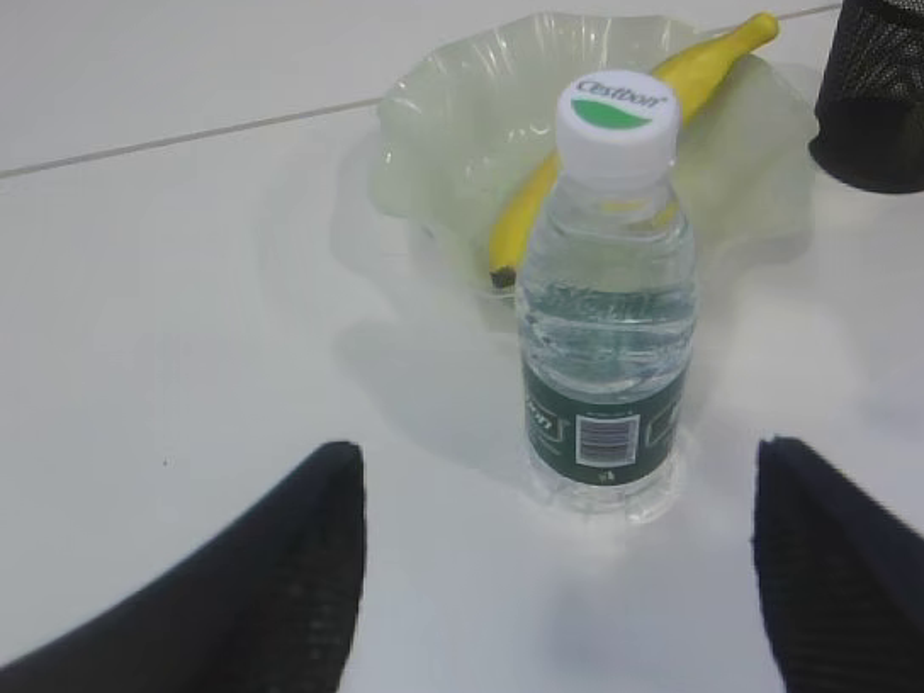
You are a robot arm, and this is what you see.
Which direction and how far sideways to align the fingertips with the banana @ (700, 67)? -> Right by 7.6 cm
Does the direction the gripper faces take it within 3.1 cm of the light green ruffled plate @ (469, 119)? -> No
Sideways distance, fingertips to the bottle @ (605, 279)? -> Right by 1.4 cm
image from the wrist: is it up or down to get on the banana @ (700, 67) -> Up
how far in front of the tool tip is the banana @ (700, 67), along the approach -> About 34.0 cm
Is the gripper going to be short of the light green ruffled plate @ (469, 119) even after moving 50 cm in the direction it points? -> No
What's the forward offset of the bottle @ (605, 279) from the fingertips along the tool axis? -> About 12.3 cm
